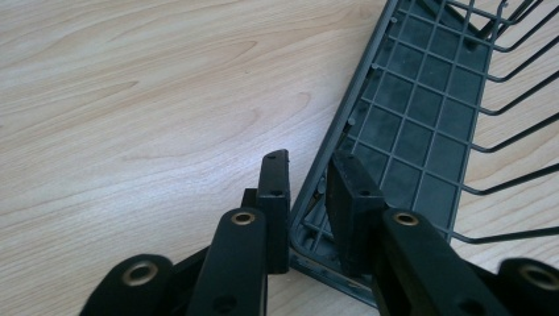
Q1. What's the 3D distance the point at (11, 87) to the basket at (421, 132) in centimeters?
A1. 28.7 centimeters

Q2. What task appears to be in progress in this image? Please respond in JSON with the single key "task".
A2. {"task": "gripping or preparing to grip the edge of a dark wire basket"}

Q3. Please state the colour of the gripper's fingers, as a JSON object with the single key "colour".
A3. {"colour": "black"}

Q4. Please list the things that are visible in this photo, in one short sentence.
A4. A black two-fingered gripper and a dark wire basket are visible on a light wood-grain surface.

